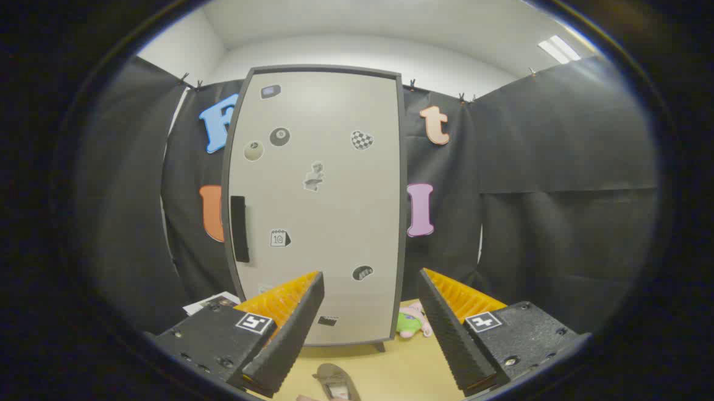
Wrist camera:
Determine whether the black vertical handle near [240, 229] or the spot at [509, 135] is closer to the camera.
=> The black vertical handle near [240, 229].
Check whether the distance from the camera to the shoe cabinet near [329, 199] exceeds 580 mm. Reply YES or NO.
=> NO.
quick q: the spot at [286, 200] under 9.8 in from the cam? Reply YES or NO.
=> NO.
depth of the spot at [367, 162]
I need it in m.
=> 0.392 m.
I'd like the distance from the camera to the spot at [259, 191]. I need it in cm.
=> 35.1 cm.
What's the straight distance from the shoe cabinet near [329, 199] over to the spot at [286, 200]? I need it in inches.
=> 3.3 in.
